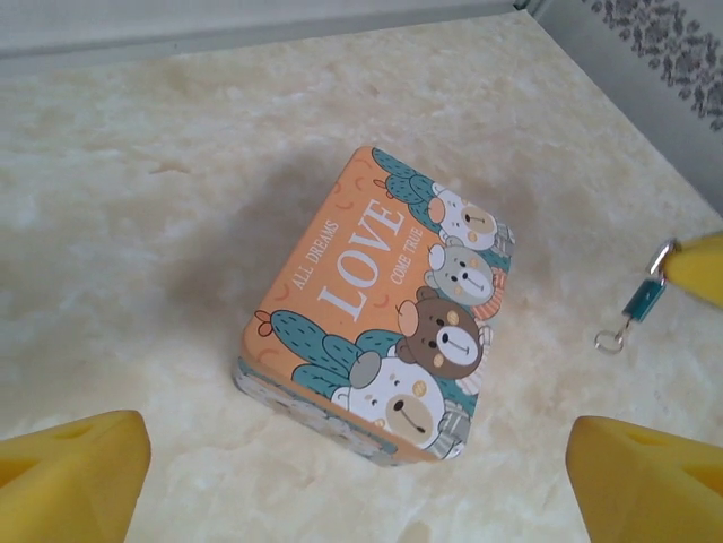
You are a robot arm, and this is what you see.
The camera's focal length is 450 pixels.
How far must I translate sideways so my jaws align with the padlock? About 6.5 inches right, I think.
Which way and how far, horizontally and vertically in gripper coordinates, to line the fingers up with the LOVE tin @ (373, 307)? It's 0.3 inches right and 2.1 inches down.
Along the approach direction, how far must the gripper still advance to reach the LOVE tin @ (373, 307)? 5.8 inches in the pointing direction.
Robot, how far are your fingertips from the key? roughly 9.4 inches
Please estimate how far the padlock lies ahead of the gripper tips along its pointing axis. Around 6.1 inches to go.
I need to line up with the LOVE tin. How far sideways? I'd say 0.3 inches right.
